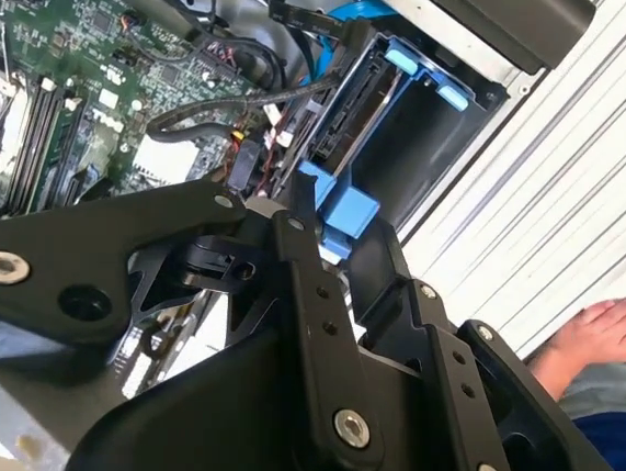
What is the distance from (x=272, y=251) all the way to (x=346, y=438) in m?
0.06

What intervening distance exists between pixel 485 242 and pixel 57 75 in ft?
1.32

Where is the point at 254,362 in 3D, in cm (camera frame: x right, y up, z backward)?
(-1.0, -2.3, -7.7)

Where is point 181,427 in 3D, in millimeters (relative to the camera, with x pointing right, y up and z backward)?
(-18, -27, -61)

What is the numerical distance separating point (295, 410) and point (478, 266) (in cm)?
40.4

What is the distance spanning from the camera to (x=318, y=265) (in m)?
0.10

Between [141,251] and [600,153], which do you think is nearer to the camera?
[141,251]

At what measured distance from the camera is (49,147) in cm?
35.6

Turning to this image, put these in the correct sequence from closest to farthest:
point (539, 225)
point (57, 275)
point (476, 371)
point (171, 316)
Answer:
point (57, 275) → point (476, 371) → point (539, 225) → point (171, 316)

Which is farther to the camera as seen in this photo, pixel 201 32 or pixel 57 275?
pixel 201 32

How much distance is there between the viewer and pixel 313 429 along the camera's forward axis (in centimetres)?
6.2

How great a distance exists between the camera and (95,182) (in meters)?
0.38

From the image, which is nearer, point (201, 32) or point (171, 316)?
point (201, 32)

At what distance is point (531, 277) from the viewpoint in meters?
0.44

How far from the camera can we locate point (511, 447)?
0.10 metres

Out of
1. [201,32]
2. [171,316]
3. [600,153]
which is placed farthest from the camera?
[171,316]

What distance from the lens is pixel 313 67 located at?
25.9cm

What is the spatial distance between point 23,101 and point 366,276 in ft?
1.17

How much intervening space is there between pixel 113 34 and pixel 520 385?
362 mm

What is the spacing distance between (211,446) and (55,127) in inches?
14.19

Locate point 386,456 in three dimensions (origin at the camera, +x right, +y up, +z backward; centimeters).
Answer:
(1.2, -3.7, -7.2)

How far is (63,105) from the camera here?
0.34m

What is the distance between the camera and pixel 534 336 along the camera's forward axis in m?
0.48
